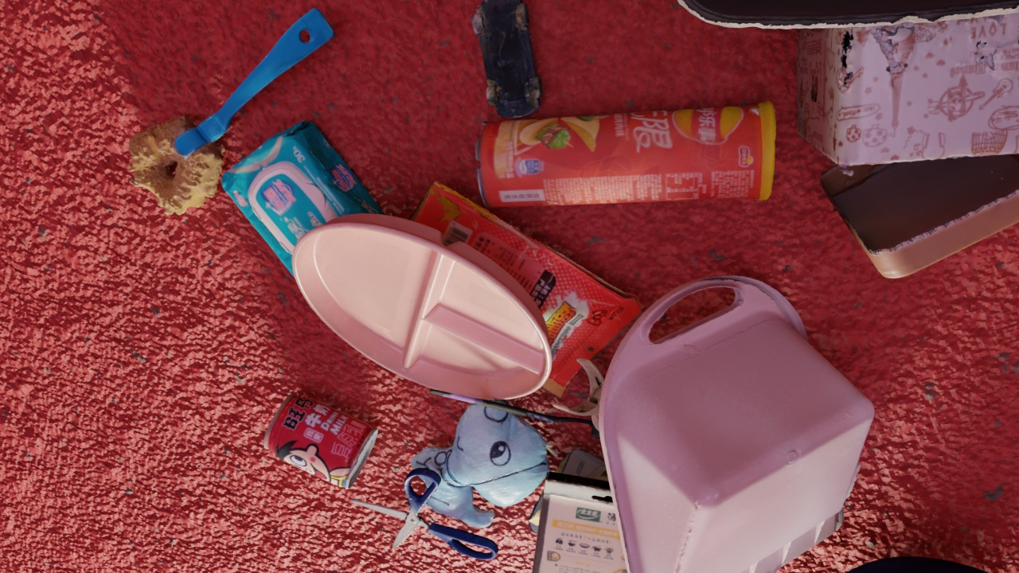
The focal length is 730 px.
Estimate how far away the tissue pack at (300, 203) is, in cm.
63.8
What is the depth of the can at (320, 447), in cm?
72.5
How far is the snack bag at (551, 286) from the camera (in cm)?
62.7
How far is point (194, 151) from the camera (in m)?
0.596
